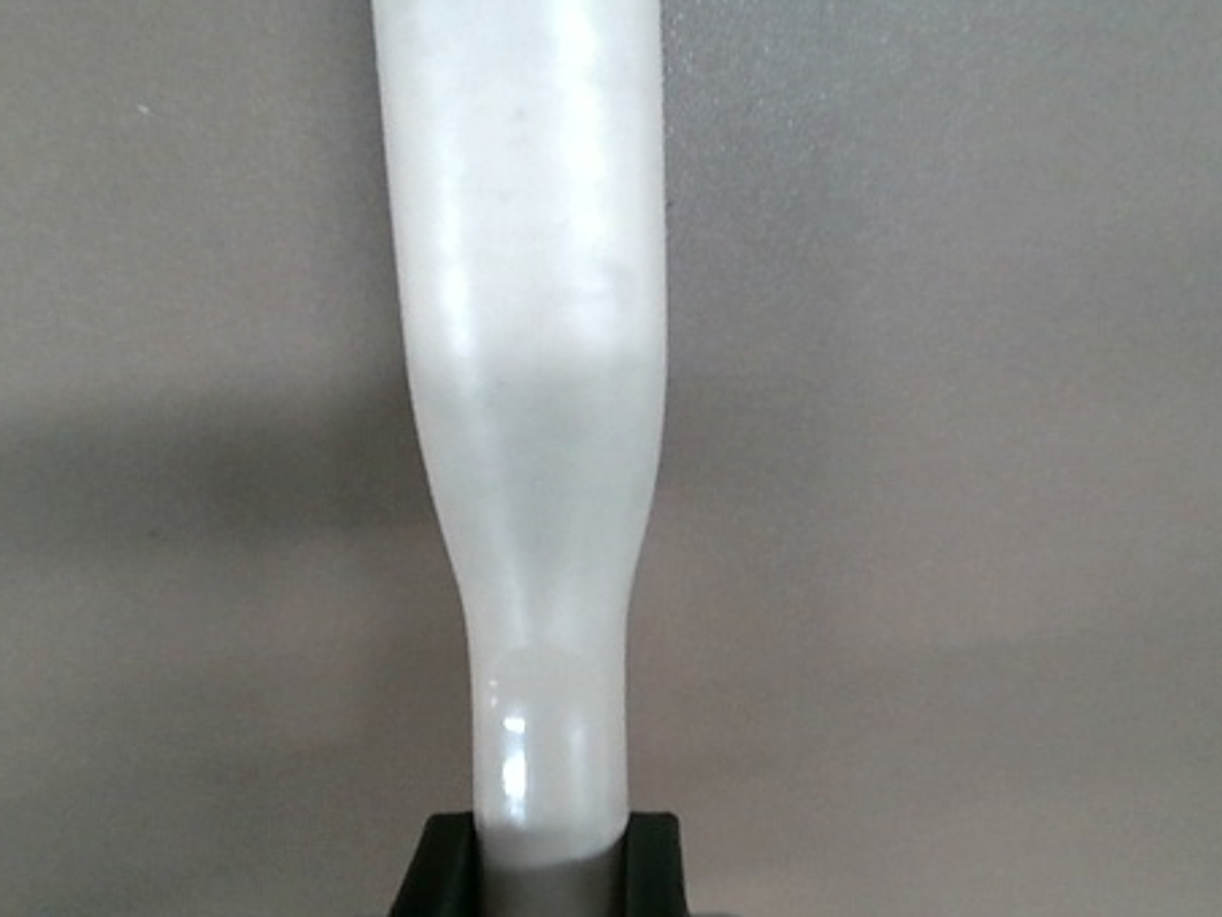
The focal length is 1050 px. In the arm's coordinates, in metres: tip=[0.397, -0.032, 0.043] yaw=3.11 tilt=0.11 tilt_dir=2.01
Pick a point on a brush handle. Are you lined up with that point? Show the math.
Brush handle: at (531, 325)
Spot straight below the gripper: (551, 872)
Error right in the image ≈ -0.001 m
Error up in the image ≈ 0.085 m
Image right, in the arm's axes = (cos(yaw), sin(yaw)) = (cos(3.11), sin(3.11)) = (-1.000, 0.032)
Image up, in the arm's axes = (-sin(yaw), cos(yaw)) = (-0.032, -1.000)
Move = error right × image right + error up × image up = -0.001 × (-1.000, 0.032) + 0.085 × (-0.032, -1.000) = (-0.002, -0.085) m
New position = tip + move = (0.397, -0.032) + (-0.002, -0.085) = (0.395, -0.117) m
Distance to move = √((-0.002)² + (-0.085)²) = 0.085 m
Lined up (within 0.02 m)? 0.085 ≥ 0.02, so no
